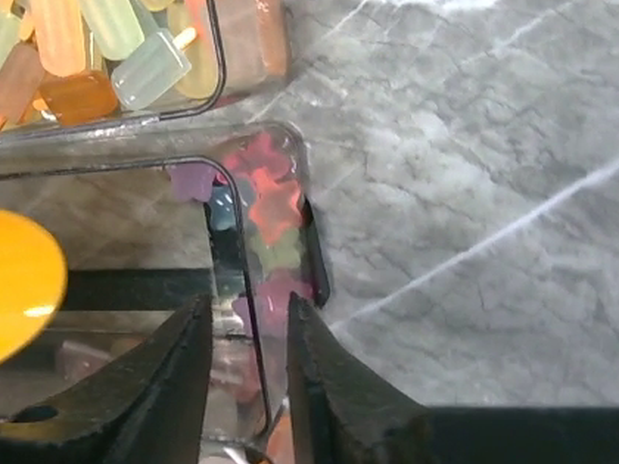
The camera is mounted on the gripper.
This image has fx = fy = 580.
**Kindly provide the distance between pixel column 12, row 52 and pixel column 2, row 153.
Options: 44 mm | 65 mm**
44 mm

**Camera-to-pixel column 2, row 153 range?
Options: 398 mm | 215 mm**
215 mm

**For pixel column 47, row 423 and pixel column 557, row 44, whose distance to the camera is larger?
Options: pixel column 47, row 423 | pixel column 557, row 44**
pixel column 557, row 44

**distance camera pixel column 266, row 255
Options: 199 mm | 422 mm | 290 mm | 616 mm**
199 mm

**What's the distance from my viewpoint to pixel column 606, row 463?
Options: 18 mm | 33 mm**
33 mm

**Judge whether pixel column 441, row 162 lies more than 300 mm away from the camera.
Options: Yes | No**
No

